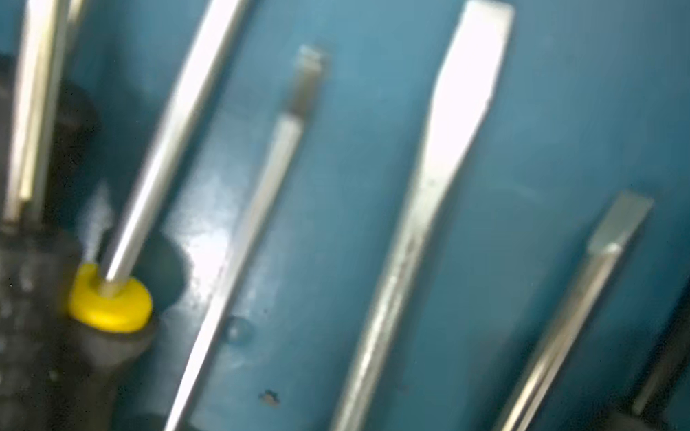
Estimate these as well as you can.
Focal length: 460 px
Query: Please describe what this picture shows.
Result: The picture shows a slightly blurred close-up of several screwdrivers with metal shafts, some with flat tips, lying on a smooth surface.
Query: If I'm looking through this camera, how far away is the spot located at (635, 59)?
Result: 2.8 inches
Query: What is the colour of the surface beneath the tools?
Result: The surface beneath the tools is blue.
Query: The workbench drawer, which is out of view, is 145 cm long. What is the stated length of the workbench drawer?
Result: The workbench drawer is stated to be 145 cm long.
